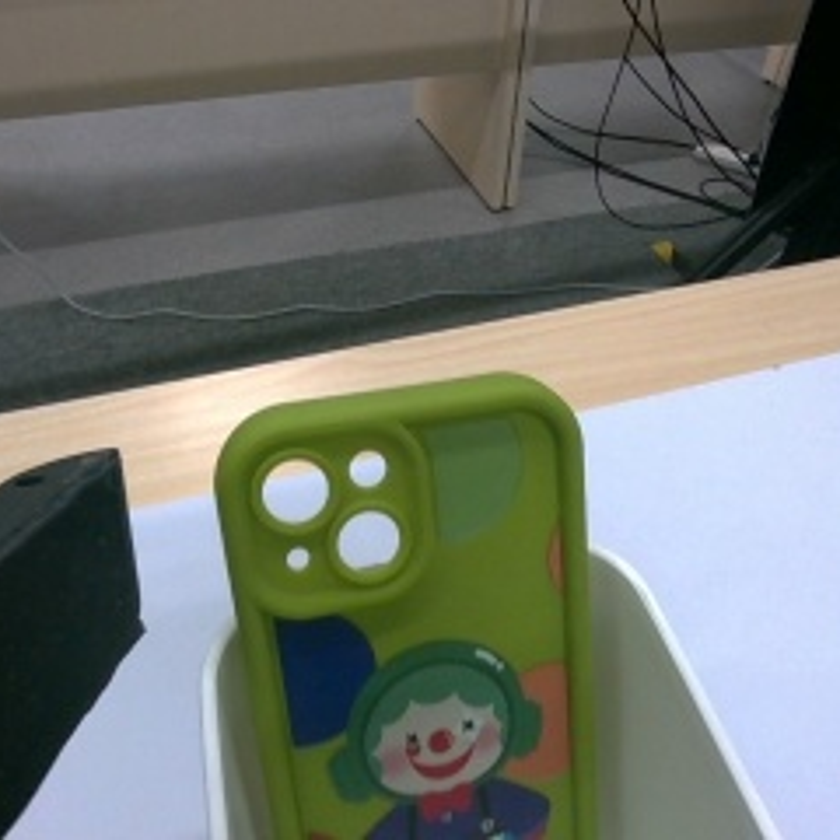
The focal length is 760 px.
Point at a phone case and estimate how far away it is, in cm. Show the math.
Position in the image: (397, 495)
Edges: (240, 618), (586, 605)
Size in the image = sqrt((586 - 240)**2 + (618 - 605)**2) = 346 px
Real size ~ 7.5 cm
Distance from the camera = focal length * real size / size in the image = 760 * 7.5 / 346 = 16.5 cm
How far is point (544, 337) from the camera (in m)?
0.423
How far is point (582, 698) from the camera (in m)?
0.176
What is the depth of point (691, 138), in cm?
205.8
